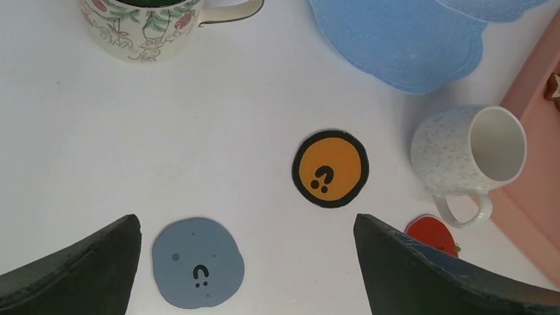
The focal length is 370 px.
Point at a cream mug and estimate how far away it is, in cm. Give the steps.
Pixel: (465, 152)
Edges: (443, 111), (493, 189)
Span in pixels = sqrt((493 - 443)**2 + (189 - 111)**2) = 93 px
Actual span ~ 9.2 cm
Depth = focal length * actual span / span in pixels = 370 * 9.2 / 93 = 36.6 cm
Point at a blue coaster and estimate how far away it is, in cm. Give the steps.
Pixel: (197, 263)
Edges: (152, 263), (243, 263)
Span in pixels = 243 - 152 = 91 px
Actual span ~ 8.7 cm
Depth = focal length * actual span / span in pixels = 370 * 8.7 / 91 = 35.4 cm
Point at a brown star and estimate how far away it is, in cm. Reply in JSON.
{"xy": [557, 86], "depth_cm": 46.8}
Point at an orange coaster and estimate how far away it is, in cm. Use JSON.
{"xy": [328, 167], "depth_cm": 39.5}
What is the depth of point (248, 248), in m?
0.365
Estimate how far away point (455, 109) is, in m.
0.379
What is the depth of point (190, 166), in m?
0.352
